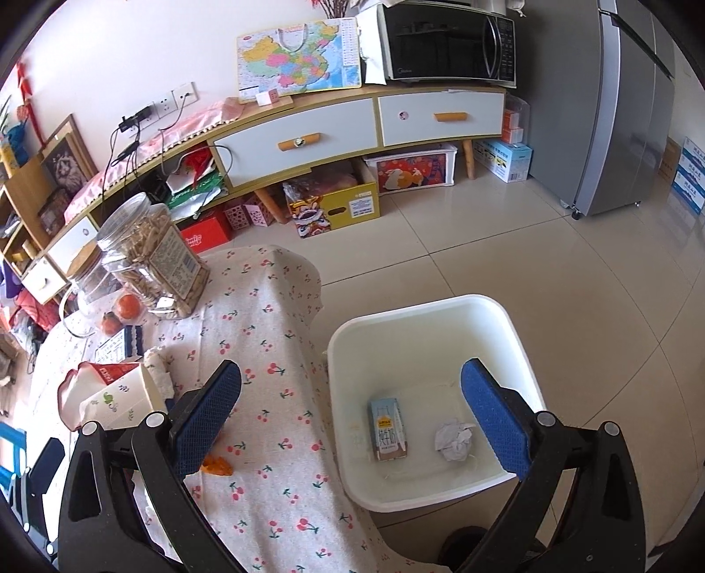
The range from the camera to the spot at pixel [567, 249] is 0.668m.
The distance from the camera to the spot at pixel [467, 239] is 0.751m.
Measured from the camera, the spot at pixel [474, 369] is 0.094m away.
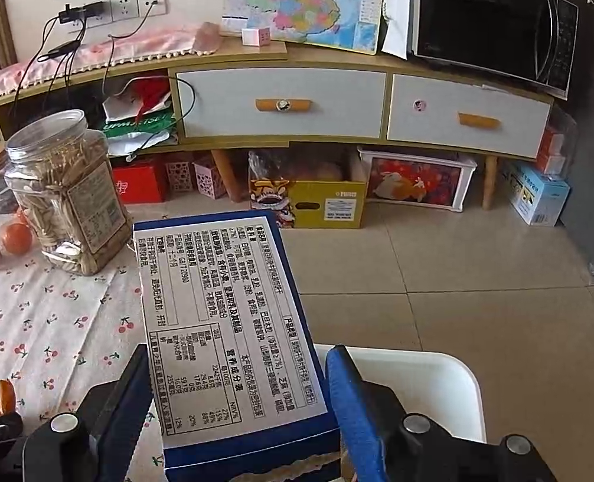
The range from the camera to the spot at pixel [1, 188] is 0.302m.
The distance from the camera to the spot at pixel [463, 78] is 0.735m.
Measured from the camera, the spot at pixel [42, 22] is 0.791m away.
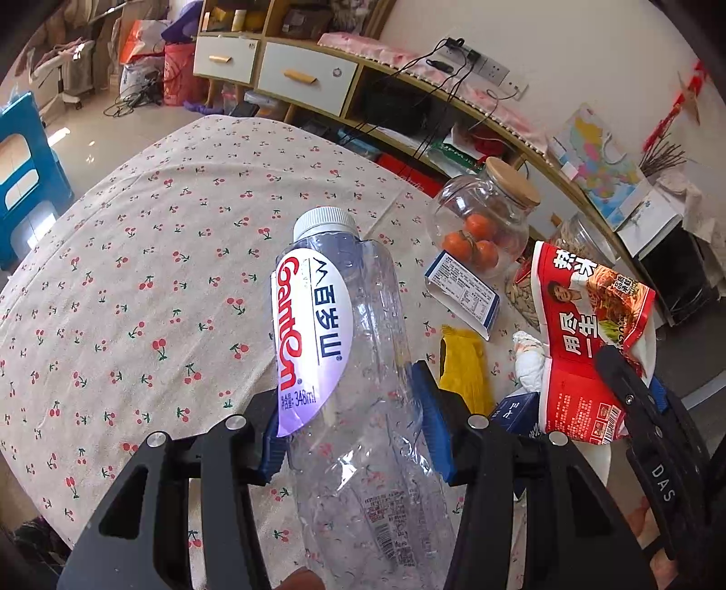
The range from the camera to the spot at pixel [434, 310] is 0.291m.
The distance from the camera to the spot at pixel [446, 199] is 0.265m.
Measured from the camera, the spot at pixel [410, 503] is 0.071m away.
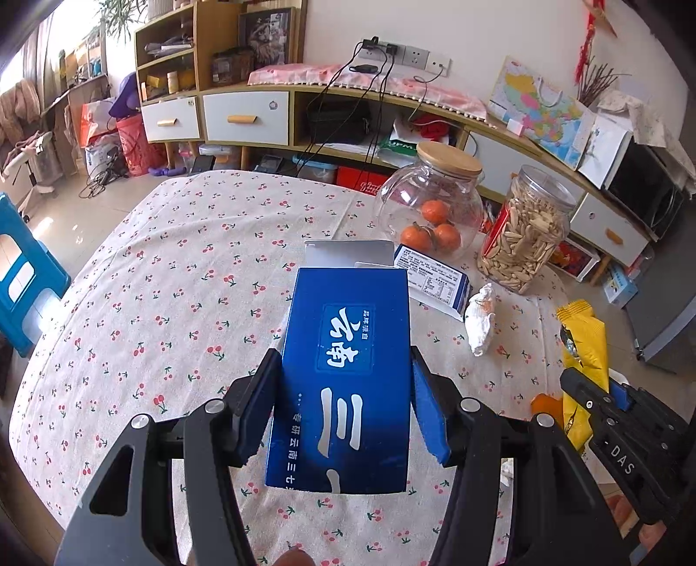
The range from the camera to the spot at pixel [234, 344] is 0.232m.
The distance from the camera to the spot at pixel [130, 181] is 1.022m.
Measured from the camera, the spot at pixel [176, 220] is 0.337m away.
